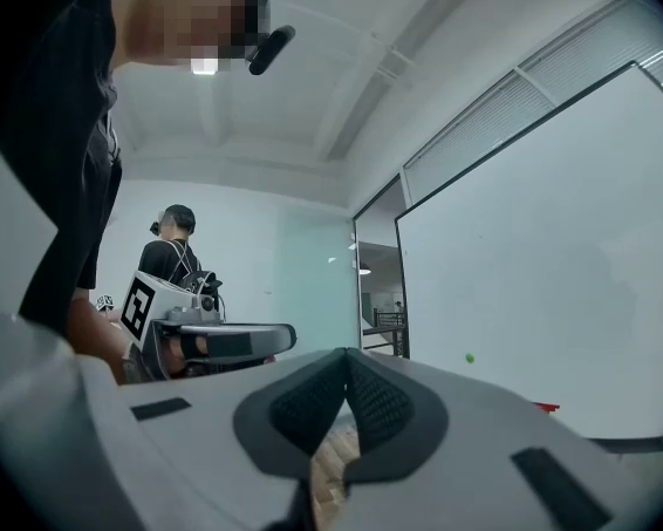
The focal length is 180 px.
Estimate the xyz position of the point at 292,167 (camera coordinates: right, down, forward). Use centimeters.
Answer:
(-55.9, -135.4, 223.8)

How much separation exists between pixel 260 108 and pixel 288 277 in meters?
2.137

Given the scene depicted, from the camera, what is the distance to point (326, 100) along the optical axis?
5.507 ft

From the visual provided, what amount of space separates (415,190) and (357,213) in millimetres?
915

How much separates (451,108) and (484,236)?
3.594ft

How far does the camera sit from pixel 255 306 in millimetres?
1632

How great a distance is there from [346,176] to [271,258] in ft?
5.330

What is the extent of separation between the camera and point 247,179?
1969 millimetres

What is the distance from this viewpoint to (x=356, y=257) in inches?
81.83

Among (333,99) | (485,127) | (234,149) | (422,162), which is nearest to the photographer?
(485,127)

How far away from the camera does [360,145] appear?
2.056m

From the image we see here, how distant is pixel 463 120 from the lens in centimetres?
76.6

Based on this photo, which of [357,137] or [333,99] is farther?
[357,137]

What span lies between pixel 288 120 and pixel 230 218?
5.001ft

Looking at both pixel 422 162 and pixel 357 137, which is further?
pixel 357 137

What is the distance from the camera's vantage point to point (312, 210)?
2025 mm

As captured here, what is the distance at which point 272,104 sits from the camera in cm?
168.6

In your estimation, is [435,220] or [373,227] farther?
[373,227]

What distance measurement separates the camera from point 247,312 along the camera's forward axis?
5.247 ft

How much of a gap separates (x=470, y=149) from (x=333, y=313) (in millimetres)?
1830

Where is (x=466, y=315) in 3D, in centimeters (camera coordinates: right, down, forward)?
(47.6, 18.4, 51.6)

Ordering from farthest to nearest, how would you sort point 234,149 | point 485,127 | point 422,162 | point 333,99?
point 234,149
point 333,99
point 422,162
point 485,127

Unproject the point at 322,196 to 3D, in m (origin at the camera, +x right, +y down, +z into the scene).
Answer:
(-0.125, -0.922, 2.267)
